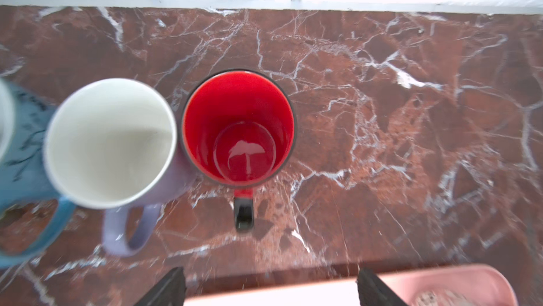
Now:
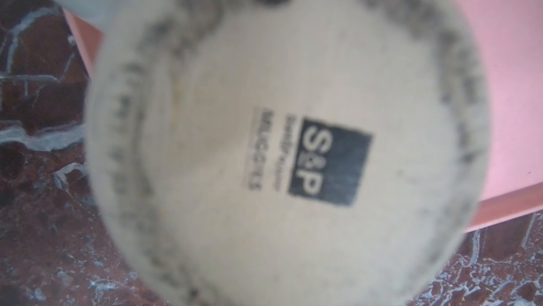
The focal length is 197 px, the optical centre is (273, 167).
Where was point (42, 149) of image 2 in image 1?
out of view
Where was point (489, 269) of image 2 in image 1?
out of view
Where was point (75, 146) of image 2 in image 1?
out of view
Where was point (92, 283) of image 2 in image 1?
out of view
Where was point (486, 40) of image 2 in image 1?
out of view
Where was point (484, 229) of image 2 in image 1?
out of view
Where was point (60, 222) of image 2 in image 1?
out of view
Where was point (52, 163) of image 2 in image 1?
out of view
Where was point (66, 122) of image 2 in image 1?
out of view
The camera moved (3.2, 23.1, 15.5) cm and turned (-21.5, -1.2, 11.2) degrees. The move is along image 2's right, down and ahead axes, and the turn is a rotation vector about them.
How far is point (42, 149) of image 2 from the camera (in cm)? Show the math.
In image 1: out of view, so can't triangulate
Depth ≈ 11.1 cm
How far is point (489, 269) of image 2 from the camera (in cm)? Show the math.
In image 1: out of view, so can't triangulate
Depth ≈ 14.6 cm
